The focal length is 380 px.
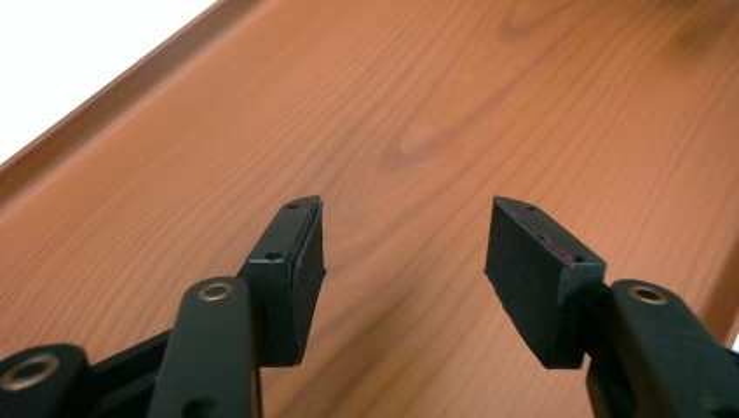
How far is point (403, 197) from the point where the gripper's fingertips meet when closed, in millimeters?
54

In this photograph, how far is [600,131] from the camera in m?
0.18

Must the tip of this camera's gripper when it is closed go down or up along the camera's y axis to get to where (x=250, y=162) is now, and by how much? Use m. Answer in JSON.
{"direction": "up", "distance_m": 0.028}

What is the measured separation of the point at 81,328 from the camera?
14.3cm

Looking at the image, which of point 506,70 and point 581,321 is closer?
point 581,321

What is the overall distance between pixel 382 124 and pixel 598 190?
10.2 centimetres

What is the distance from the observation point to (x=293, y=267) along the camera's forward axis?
7.5cm

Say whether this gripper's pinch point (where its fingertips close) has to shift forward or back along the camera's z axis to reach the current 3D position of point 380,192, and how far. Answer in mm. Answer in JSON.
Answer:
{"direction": "forward", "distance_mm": 53}

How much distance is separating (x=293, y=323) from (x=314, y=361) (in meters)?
0.07

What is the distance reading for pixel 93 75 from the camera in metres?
0.19

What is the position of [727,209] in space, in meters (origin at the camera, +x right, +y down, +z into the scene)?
(0.159, 0.000, 0.167)

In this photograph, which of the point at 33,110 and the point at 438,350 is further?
the point at 33,110

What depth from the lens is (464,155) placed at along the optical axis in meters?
0.17

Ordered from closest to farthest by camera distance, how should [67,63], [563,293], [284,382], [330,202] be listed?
[563,293], [284,382], [330,202], [67,63]

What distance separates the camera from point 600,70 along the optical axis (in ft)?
0.63

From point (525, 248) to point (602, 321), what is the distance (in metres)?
0.02

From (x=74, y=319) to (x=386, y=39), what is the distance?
0.19 m

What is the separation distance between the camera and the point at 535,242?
0.08 metres

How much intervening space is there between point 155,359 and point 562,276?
0.249 ft

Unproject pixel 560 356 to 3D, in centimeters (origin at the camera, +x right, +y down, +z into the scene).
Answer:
(3.8, 3.0, 7.6)

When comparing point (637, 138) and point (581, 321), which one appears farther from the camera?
point (637, 138)

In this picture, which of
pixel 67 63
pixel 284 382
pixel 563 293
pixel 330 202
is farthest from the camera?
pixel 67 63

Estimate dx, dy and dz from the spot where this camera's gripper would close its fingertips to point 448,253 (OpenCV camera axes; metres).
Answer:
(0.023, 0.011, 0.044)

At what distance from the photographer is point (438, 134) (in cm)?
17.7

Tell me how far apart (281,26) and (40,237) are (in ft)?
0.48

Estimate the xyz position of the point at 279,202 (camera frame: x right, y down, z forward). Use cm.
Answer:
(-3.9, -0.3, 16.3)

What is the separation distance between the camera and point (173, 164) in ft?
0.55
